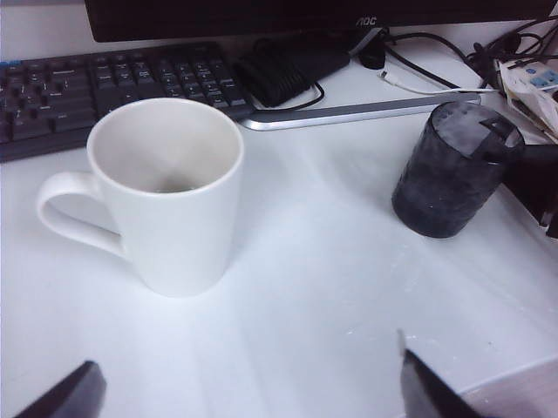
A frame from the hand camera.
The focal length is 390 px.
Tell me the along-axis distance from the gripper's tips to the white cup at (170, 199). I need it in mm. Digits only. 114
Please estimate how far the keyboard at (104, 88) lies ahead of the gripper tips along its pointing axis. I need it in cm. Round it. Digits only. 34
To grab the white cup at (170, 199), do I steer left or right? left
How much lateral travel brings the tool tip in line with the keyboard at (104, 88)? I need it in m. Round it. left: 0.18
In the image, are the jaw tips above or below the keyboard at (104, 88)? below
